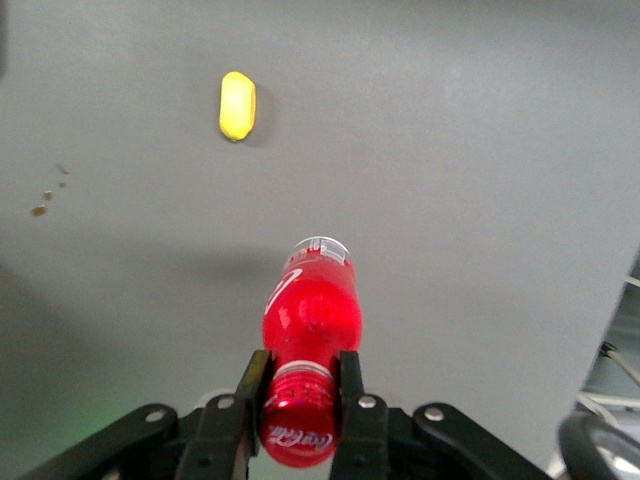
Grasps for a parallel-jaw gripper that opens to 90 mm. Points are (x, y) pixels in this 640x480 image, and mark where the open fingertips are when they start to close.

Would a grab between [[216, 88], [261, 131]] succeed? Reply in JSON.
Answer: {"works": true}

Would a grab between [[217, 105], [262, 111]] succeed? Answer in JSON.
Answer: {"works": true}

